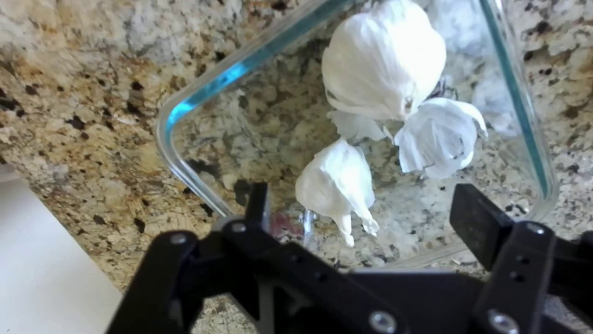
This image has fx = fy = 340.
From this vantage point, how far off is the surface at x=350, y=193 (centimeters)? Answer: 19.6 cm.
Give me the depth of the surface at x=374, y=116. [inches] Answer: 7.0 in.
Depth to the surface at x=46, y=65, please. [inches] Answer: 8.5 in.
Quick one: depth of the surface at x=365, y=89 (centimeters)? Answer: 16.7 cm.
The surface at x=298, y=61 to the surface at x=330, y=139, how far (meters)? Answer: 0.058 m.
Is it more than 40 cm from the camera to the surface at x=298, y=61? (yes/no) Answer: No.
